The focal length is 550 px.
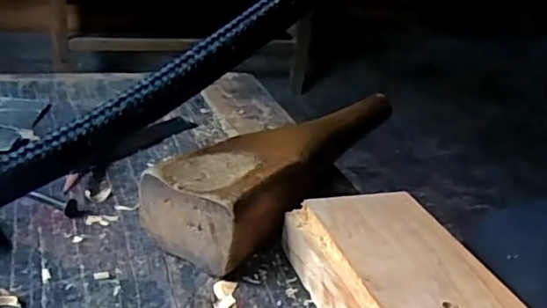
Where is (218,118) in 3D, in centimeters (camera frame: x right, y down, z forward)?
(-4.8, -3.1, 48.5)

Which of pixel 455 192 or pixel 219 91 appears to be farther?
pixel 455 192

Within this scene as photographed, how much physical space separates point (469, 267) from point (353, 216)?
0.214 ft

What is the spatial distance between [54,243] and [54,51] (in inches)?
54.44

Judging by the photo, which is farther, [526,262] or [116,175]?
[116,175]

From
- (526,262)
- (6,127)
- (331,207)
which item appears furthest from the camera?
(6,127)

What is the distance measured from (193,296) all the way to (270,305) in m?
0.04

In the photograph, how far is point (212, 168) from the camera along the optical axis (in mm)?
319

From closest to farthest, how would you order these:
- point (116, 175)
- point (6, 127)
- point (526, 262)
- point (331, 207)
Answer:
point (526, 262) → point (331, 207) → point (116, 175) → point (6, 127)

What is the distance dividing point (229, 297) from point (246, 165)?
7.7 centimetres

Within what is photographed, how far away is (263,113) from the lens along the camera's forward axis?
1.673ft

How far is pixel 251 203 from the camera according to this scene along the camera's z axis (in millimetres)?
289

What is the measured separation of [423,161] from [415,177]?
0.12 m

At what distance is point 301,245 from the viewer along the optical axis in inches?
11.77

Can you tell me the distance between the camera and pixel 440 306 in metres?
0.25

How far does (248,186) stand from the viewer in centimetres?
29.6

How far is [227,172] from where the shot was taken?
1.043ft

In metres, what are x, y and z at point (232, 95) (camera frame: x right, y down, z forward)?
(-0.040, -0.057, 0.537)

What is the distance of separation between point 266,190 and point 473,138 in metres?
1.63

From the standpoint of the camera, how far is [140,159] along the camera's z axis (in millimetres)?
405

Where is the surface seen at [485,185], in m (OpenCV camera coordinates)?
(0.570, 0.084, 1.493)

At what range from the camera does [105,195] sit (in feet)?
1.18

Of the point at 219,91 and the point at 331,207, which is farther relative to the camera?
the point at 219,91
